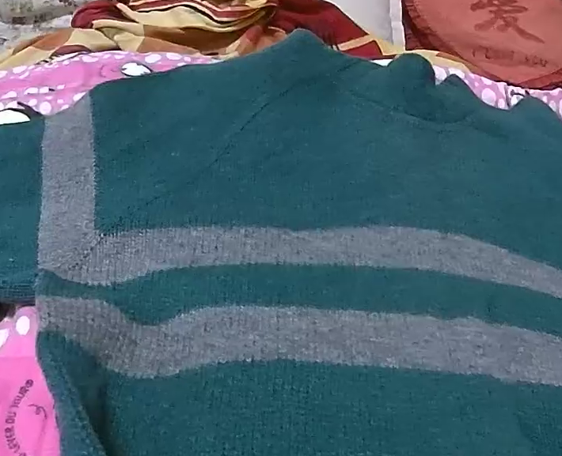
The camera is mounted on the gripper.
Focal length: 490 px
Prompt: If I drew a straight line from the point at <375, 109> to the point at <524, 436>, how long would it be? [centimeters]
Response: about 21.1 centimeters

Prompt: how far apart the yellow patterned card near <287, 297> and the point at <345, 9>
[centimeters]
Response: I don't see a yellow patterned card.

Prompt: Is a teal knit sweater visible?
Response: yep

